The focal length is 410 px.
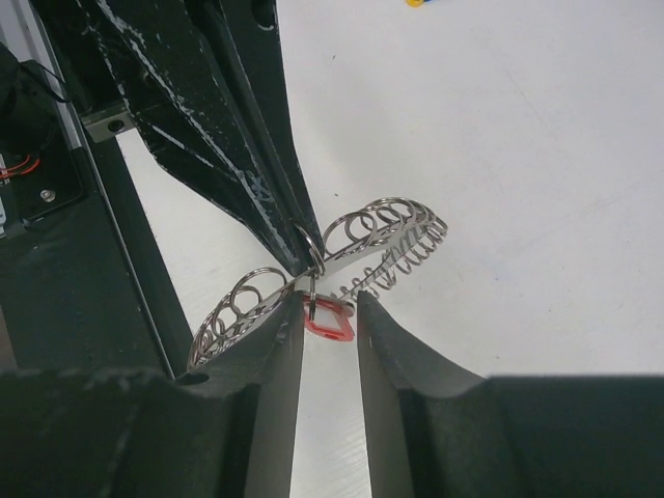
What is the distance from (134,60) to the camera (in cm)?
12.7

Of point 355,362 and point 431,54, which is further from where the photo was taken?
point 431,54

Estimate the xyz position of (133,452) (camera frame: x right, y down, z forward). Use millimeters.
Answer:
(-16, 16, 32)

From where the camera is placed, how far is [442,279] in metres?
0.412

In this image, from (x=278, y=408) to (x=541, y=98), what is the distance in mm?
505

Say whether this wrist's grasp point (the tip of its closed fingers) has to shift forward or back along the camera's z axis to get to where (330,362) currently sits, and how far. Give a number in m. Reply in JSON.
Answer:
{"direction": "forward", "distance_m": 0.242}

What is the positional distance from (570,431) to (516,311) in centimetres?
40.9

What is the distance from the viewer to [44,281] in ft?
1.346

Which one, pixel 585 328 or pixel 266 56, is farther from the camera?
pixel 585 328

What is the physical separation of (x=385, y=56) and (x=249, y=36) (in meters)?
0.417

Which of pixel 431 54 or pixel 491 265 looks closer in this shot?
pixel 491 265

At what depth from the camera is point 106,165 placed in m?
0.450

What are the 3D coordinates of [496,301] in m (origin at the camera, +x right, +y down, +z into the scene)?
(0.164, 0.047, 0.405)

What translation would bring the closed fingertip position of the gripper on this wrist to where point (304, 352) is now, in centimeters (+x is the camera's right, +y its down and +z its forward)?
(-2.7, 7.7, 24.5)

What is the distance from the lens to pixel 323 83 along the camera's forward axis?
474mm

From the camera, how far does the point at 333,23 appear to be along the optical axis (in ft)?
1.628

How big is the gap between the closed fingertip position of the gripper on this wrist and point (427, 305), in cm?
27.5

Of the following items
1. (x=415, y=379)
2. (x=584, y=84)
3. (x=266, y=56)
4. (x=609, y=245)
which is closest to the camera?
(x=415, y=379)

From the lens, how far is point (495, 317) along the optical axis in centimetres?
40.1

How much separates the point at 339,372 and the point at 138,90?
12.33 inches

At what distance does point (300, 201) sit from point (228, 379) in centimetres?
7.3

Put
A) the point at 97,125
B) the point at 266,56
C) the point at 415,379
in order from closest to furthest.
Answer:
the point at 415,379, the point at 266,56, the point at 97,125

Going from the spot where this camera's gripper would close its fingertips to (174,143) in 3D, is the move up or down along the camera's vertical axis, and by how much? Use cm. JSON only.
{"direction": "up", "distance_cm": 6.0}

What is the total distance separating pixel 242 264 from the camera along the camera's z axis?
1.369 ft

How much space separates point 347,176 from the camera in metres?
0.442

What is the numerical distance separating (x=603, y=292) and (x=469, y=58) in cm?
30.3

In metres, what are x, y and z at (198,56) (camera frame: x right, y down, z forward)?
(-0.037, -0.054, 0.109)
